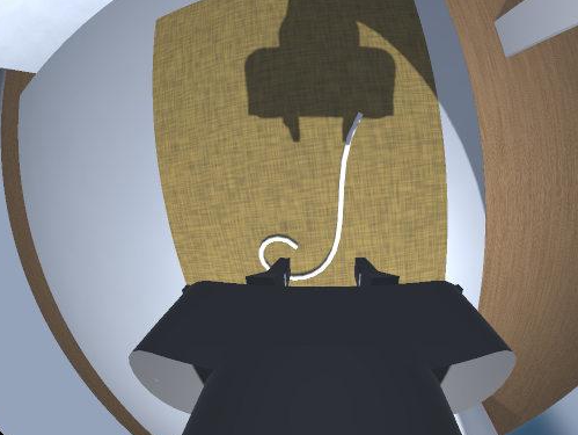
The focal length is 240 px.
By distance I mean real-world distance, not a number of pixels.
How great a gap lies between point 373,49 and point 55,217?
657mm

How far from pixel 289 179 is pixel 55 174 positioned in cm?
49.7

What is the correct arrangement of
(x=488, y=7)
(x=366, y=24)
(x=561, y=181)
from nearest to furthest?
(x=366, y=24) < (x=488, y=7) < (x=561, y=181)

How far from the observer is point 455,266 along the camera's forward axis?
265 mm

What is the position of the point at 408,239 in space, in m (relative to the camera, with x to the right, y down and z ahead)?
(0.140, 0.028, 0.264)

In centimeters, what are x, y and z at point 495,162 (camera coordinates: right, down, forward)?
(113.7, -29.0, 98.7)

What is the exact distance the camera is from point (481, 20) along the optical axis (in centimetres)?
76.9

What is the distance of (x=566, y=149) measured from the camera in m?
0.83

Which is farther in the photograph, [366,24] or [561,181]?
[561,181]

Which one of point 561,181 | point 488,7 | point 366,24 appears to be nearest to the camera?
point 366,24

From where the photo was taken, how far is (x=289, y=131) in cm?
25.6

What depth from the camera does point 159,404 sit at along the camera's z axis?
466 mm

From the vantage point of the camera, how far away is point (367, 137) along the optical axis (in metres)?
0.24

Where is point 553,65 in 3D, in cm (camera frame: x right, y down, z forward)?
(178.7, -103.4, 69.6)

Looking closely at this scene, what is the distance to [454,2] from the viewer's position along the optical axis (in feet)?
2.55

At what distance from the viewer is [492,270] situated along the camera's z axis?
1133 millimetres

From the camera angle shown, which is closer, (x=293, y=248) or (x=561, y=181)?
(x=293, y=248)

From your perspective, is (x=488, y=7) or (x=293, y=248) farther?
(x=488, y=7)

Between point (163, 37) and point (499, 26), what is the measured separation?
5.640 feet

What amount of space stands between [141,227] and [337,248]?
28.0 centimetres

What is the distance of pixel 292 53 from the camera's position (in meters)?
0.23

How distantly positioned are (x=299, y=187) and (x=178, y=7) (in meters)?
0.32

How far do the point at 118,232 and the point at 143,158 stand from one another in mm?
133
